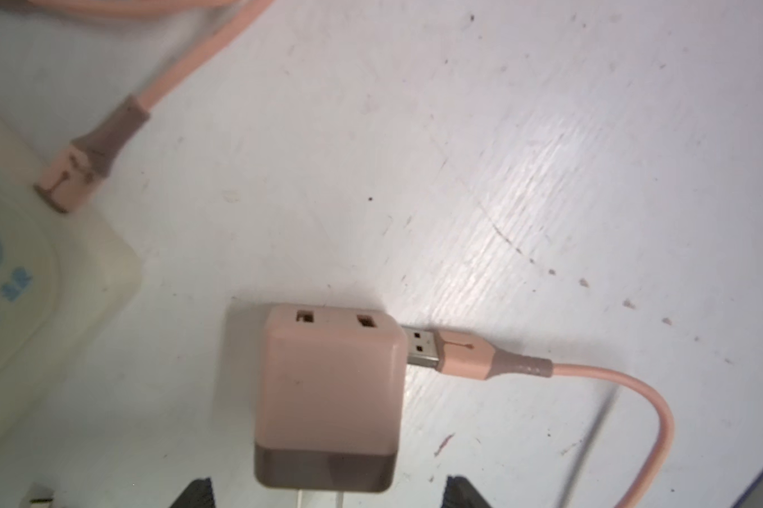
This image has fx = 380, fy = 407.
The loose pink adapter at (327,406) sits 2.1 cm from the gripper's fingertips.
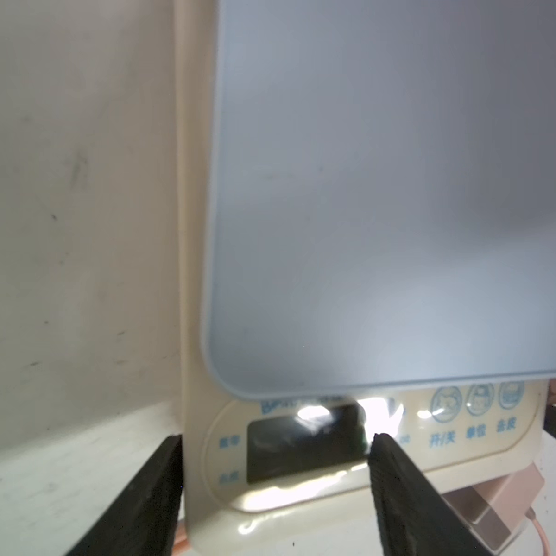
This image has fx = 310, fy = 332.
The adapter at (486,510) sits 12.2 cm from the gripper's fingertips.
